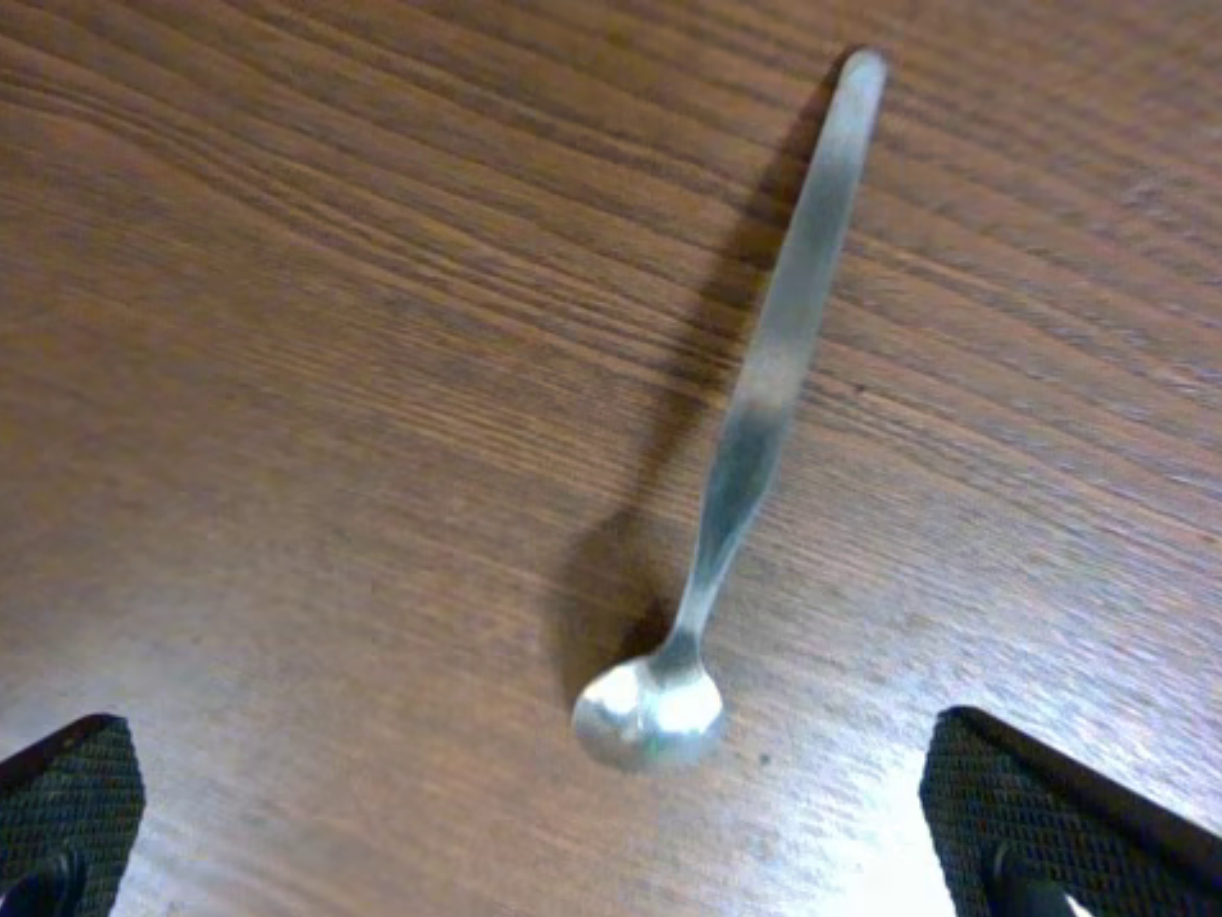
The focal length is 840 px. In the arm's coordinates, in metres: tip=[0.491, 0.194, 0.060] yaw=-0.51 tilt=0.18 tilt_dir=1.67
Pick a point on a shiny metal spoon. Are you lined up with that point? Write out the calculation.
Shiny metal spoon: pixel (651, 705)
Spot straight below the gripper: (570, 536)
Error right in the image ≈ 0.017 m
Error up in the image ≈ -0.030 m
Image right, in the arm's axes = (cos(yaw), sin(yaw)) = (cos(-0.51), sin(-0.51)) = (0.873, -0.488)
Image up, in the arm's axes = (-sin(yaw), cos(yaw)) = (0.488, 0.873)
Move = error right × image right + error up × image up = 0.017 × (0.873, -0.488) + (-0.030) × (0.488, 0.873) = (0.000, -0.034) m
New position = tip + move = (0.491, 0.194) + (0.000, -0.034) = (0.491, 0.160) m
Length of the move = √(0.000² + (-0.034)²) = 0.034 m
Lined up (within 0.02 m)? 0.034 ≥ 0.02, so no
